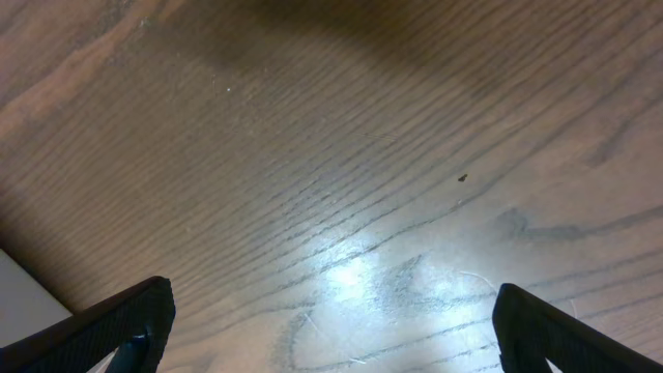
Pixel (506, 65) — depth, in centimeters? ~15.9 cm.
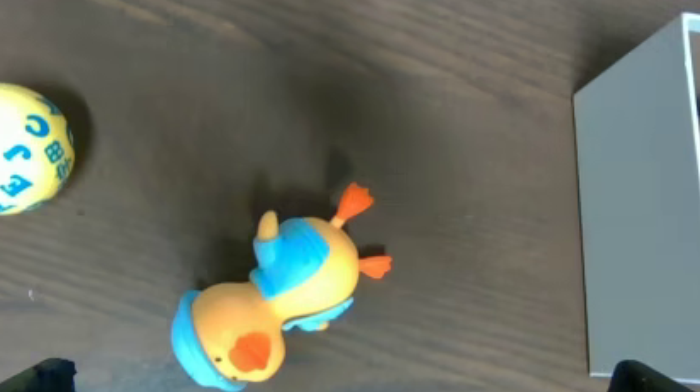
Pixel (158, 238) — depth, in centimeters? ~30.5 cm.
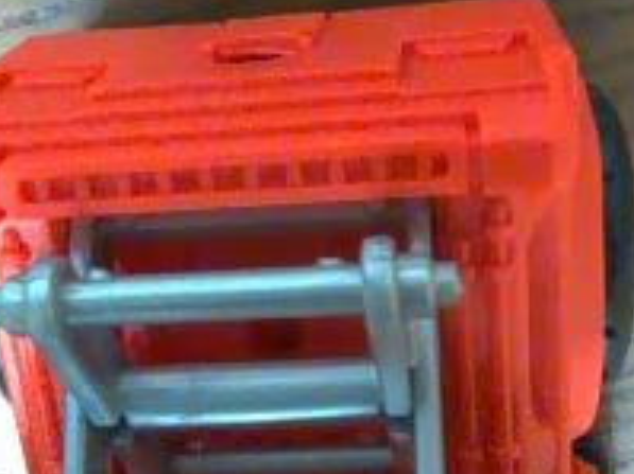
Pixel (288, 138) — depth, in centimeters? ~7.4 cm.
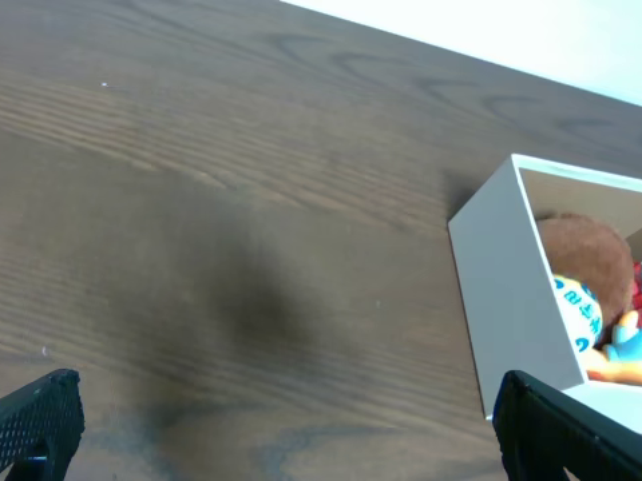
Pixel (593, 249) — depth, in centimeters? ~34.9 cm.
